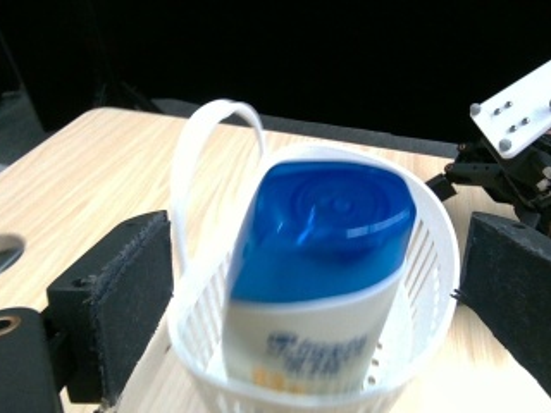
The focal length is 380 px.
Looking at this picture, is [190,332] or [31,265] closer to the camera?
[190,332]

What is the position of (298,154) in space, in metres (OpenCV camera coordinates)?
(0.016, -0.036, 0.255)

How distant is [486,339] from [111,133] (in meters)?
0.442

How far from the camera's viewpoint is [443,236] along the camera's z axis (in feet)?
0.634

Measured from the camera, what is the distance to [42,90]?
1.405m

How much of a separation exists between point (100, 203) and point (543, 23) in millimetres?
1166

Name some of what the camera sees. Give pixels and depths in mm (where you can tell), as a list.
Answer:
- basket [436, 258]: 197 mm
- bottle [315, 258]

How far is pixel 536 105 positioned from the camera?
0.215 meters

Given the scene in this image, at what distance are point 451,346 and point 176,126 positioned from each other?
383 millimetres

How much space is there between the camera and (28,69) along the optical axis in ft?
4.399

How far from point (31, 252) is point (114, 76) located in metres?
1.317

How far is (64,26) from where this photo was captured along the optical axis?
132.7cm

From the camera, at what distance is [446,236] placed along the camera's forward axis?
0.623ft

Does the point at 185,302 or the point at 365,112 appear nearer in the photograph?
the point at 185,302

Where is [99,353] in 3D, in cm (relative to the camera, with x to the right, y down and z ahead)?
(-3.0, 2.5, 6.5)

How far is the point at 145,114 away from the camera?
1.625 ft

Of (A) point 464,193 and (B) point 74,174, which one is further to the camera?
(B) point 74,174

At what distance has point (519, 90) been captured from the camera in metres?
0.230
